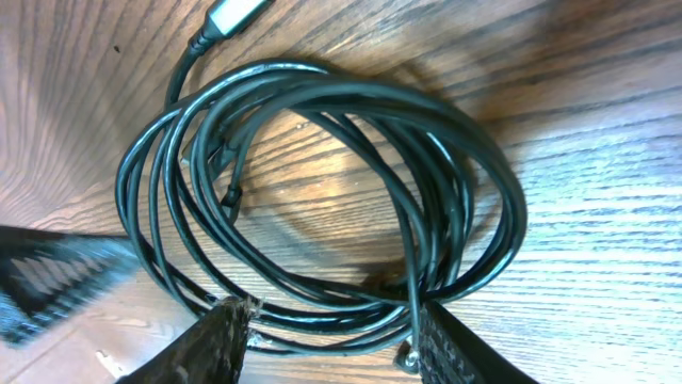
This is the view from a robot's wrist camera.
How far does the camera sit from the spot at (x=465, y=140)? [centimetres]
About 9.4 cm.
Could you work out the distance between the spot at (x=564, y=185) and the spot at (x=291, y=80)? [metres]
Roughly 0.090 m in a straight line.
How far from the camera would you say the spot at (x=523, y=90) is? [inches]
It's about 3.6 in away.
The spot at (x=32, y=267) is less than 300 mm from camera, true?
yep
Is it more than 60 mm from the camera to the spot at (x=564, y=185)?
yep
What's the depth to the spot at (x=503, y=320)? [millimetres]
Approximately 142 mm.
